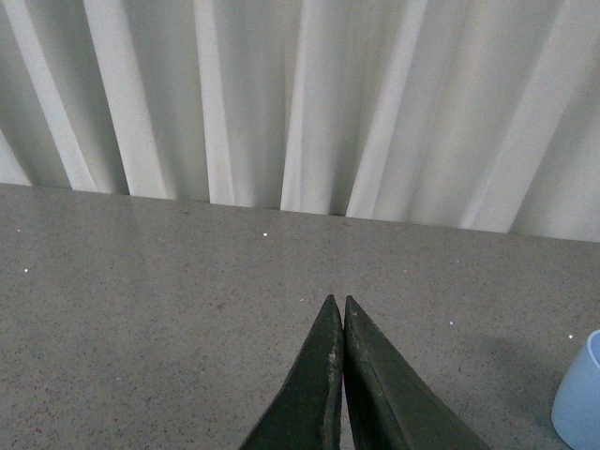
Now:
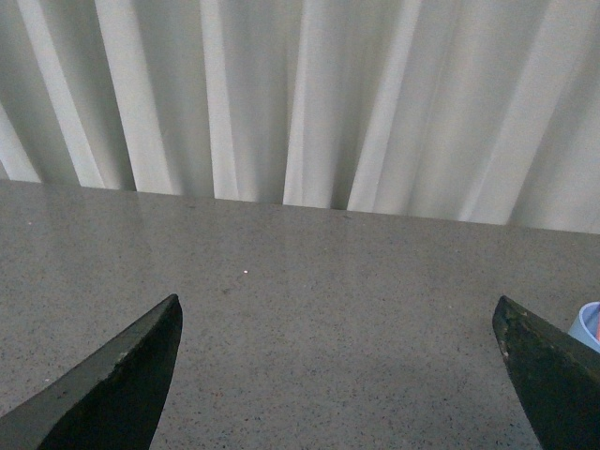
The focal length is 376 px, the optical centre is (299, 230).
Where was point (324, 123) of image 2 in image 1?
[323, 128]
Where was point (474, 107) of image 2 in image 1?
[479, 113]
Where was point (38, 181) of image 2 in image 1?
[28, 184]
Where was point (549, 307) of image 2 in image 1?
[553, 323]
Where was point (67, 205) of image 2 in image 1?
[58, 210]
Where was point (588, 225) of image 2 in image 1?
[592, 233]
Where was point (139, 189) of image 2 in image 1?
[132, 193]
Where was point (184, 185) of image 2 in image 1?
[178, 189]
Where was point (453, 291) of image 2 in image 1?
[454, 305]
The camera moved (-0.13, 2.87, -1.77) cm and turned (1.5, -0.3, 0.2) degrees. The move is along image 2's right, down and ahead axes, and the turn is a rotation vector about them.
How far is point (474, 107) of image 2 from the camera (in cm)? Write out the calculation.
Match in image 1: (479, 113)
Lens distortion: small
Corrected for the turn = (479, 113) rotated by (-1.5, 0.3, -0.2) degrees = (480, 123)
Disparity in y = 123 - 107 = 16 px
Pixels from centre = 123 - 230 = -107 px
Depth = (focal length * move down - pixels from centre * move ahead) / disparity = (376 * 2.87 - (-107) * (-1.77)) / 16 = (1079.12 - 189.39) / 16 = 889.73 / 16 = 55.6 cm
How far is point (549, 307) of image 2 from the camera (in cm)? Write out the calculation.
Match in image 1: (553, 323)
Lens distortion: small
Corrected for the turn = (553, 323) rotated by (-1.5, 0.3, -0.2) degrees = (558, 333)
Disparity in y = 333 - 307 = 26 px
Pixels from centre = 333 - 230 = 103 px
Depth = (focal length * move down - pixels from centre * move ahead) / disparity = (376 * 2.87 - 103 * (-1.77)) / 26 = (1079.12 - (-182.31)) / 26 = 1261.43 / 26 = 48.5 cm
